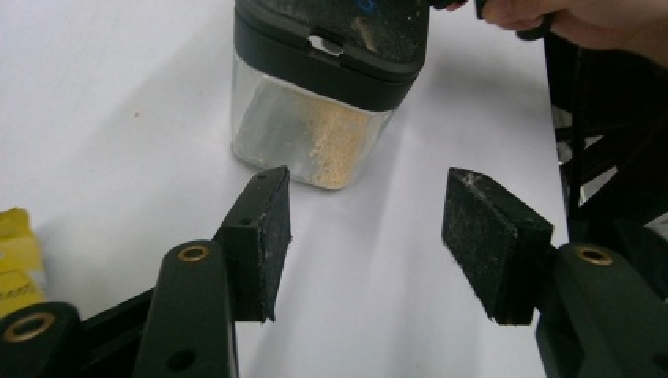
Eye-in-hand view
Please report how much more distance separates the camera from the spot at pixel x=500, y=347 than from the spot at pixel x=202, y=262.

approximately 10.7 centimeters

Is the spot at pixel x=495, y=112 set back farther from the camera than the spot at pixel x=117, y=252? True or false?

true

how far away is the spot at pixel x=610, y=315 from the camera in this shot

approximately 5.4 centimeters

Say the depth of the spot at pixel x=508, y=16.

approximately 19.5 centimeters

